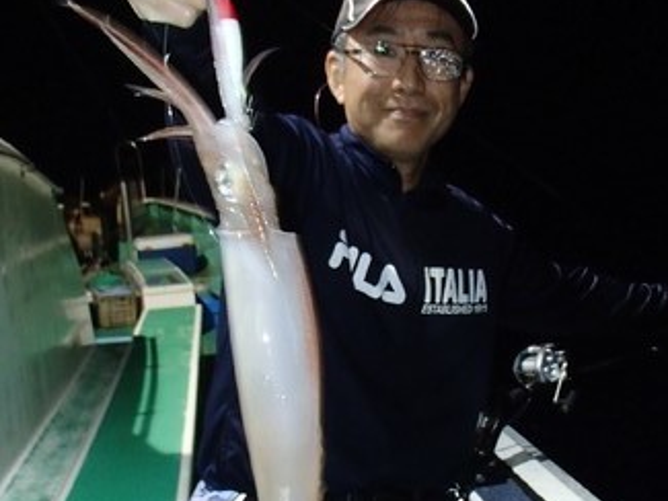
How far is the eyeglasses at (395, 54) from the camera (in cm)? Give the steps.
Opposite edges: (337, 51), (464, 61)
Real size ≈ 15.8 cm
Size in the image = √((464 - 337)² + (61 - 51)²) = 127 px
Focal length ≈ 800 px
Depth = focal length · real size / size in the image = 800 · 15.8 / 127 = 99.5 cm
